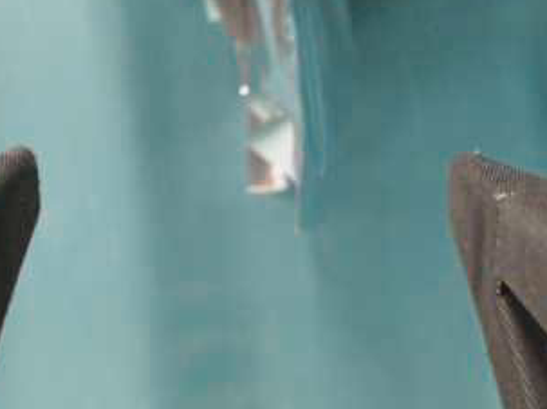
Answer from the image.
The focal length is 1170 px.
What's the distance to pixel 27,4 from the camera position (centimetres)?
39.1 cm.

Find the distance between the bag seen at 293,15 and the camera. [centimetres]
25.0 cm.

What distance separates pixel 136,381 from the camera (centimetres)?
38.6 cm.

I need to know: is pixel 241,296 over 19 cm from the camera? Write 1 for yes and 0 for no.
1

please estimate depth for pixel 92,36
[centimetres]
39.2 cm.

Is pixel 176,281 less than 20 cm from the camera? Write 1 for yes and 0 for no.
0

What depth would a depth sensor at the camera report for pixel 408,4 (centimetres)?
39.7 cm.

